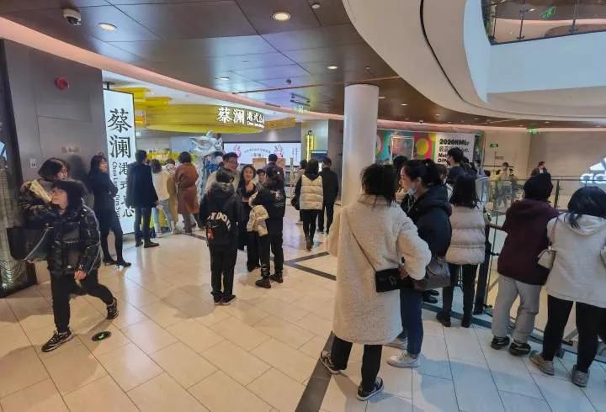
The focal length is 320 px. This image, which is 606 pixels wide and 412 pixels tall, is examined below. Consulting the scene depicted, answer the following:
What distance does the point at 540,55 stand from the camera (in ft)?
18.1

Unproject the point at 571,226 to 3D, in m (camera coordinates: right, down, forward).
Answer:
(1.75, 0.13, 2.09)

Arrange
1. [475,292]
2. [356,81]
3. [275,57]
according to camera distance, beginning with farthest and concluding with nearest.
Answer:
1. [356,81]
2. [275,57]
3. [475,292]

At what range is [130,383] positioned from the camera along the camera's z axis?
2.22 m

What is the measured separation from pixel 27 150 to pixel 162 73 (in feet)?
7.11

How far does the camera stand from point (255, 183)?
4320 millimetres

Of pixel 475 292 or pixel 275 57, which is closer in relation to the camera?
pixel 475 292

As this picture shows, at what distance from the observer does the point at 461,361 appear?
249cm

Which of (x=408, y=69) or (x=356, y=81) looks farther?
(x=356, y=81)

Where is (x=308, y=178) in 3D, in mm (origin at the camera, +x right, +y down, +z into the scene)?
(89, -446, 5230)

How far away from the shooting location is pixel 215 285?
336 cm

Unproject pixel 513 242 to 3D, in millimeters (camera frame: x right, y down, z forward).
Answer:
(1597, 277, 2430)

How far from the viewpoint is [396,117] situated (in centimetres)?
1048

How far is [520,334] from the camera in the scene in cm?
253

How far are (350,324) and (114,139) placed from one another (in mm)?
4989

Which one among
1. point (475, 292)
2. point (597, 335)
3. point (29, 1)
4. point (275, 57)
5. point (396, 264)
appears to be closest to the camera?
point (396, 264)

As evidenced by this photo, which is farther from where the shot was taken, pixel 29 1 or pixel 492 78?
pixel 492 78

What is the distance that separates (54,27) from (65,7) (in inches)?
24.2

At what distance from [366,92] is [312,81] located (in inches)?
38.3

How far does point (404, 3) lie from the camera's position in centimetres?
249

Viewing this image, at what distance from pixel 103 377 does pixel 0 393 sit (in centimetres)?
63

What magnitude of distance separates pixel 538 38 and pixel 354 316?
6319mm

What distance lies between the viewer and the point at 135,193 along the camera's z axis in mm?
4977
